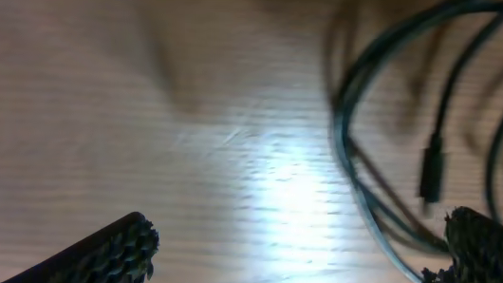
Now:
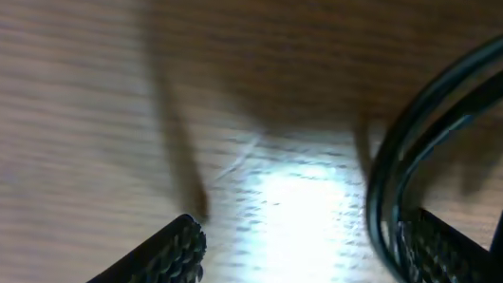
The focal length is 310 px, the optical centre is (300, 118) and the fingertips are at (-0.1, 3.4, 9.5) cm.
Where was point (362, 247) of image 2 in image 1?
[333, 184]
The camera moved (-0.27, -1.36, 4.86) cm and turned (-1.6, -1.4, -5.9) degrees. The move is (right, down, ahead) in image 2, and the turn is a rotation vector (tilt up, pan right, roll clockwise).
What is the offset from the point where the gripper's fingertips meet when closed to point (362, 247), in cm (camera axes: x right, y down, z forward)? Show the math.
Same point in image 1: (333, 184)
Lens distortion: small
Without the rotation = (333, 184) rotated by (1.6, 1.4, 5.9) degrees = (334, 179)
Shift in y = 179 − 247 = -68 px
Pixels from centre = 179 − 118 = 61 px
Depth = (focal length × move down − pixels from centre × move ahead) / shift = (310 × (-1.36) − 61 × 4.86) / (-68) = (-421.6 − 296.46) / (-68) = -718.06 / (-68) = 10.6 cm
Right of the camera = (x − centre x) × depth / focal length = (362 − 300) × 10.6 / 310 = 2.1 cm
Down from the camera = (y − centre y) × depth / focal length = (247 − 118) × 10.6 / 310 = 4.4 cm
From the fingertips = (right, down, depth) − fingertips = (2.1, 4.4, 10.6) − (-0.1, 3.4, 9.5) = (2.2, 1.0, 1.1) cm
Between the fingers? maybe
